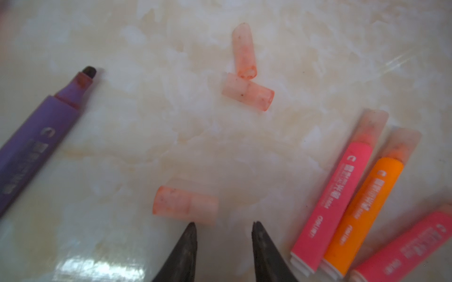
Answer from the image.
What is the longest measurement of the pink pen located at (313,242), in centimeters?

Approximately 13.3 centimeters.

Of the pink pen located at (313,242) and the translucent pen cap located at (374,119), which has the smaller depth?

The pink pen.

